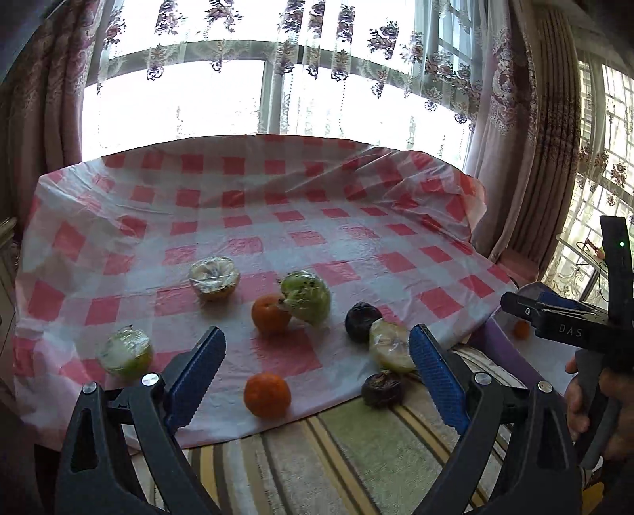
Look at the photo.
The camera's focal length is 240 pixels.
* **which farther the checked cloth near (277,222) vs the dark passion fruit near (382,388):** The checked cloth
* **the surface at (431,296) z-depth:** 33 centimetres
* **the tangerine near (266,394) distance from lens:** 16 centimetres
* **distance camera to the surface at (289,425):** 16 centimetres
